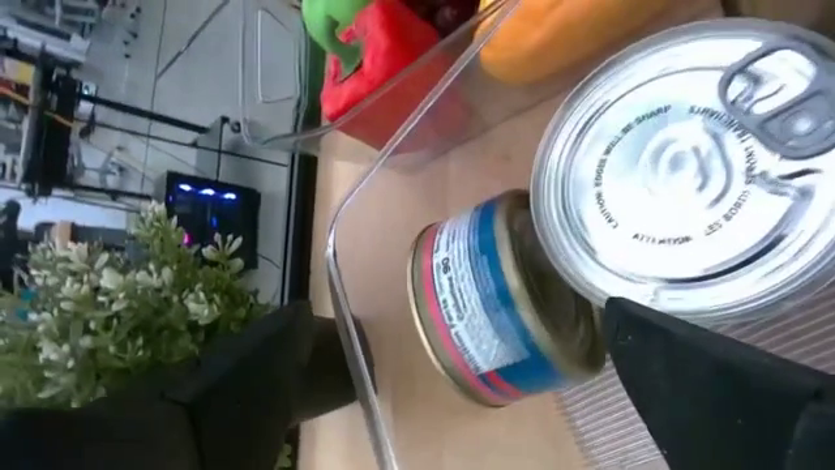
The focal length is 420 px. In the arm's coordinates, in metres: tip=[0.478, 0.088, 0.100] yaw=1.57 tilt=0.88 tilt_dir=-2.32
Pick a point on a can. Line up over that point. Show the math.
Can: pixel (488, 307)
Spot straight below the gripper: (515, 314)
Gap right in the image ≈ -0.009 m
Gap up in the image ≈ 0.003 m
Image right, in the arm's axes = (cos(yaw), sin(yaw)) = (cos(1.57), sin(1.57)) = (0.001, 1.000)
Image up, in the arm's axes = (-sin(yaw), cos(yaw)) = (-1.000, 0.001)
Move = gap right × image right + gap up × image up = -0.009 × (0.001, 1.000) + 0.003 × (-1.000, 0.001) = (-0.003, -0.009) m
New position = tip + move = (0.478, 0.088) + (-0.003, -0.009) = (0.475, 0.079) m
Distance to move = √((-0.003)² + (-0.009)²) = 0.009 m
Lined up to begin with (within 0.02 m)? 0.009 < 0.02, so yes
